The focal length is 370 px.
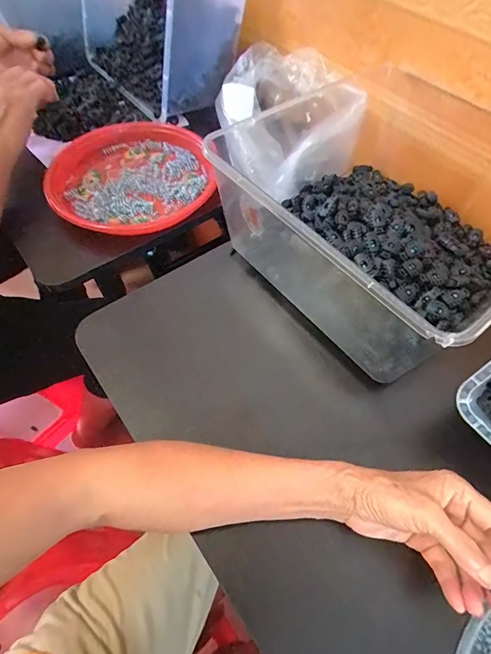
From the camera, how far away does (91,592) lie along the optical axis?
18.09 inches

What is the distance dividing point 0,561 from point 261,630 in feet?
0.658

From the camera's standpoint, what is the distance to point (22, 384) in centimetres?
64.7

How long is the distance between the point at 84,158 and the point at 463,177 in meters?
0.534

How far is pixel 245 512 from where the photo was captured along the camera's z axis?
0.967 feet

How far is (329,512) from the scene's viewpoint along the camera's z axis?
0.293m

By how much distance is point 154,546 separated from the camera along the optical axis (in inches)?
19.27

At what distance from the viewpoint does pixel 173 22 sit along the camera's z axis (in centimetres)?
51.5

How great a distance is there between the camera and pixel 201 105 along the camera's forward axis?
2.086ft

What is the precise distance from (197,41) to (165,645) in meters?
0.820

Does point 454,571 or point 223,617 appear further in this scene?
point 223,617

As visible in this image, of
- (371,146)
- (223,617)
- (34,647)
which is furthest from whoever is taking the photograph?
(223,617)

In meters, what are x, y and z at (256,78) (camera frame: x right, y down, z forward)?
(0.017, -0.384, 0.567)

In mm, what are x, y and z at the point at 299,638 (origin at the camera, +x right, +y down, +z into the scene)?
(43, 245, 288)

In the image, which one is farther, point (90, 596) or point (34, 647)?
point (90, 596)

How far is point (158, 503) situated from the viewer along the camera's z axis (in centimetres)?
27.5

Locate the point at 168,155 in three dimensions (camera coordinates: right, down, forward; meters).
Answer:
(-0.121, -0.268, 0.575)

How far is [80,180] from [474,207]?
1.784 ft

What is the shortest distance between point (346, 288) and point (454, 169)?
256mm

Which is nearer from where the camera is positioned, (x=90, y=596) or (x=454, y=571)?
(x=454, y=571)

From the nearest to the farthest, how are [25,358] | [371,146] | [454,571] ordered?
[454,571], [371,146], [25,358]

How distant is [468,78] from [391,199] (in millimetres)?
142

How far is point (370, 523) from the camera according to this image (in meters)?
0.282
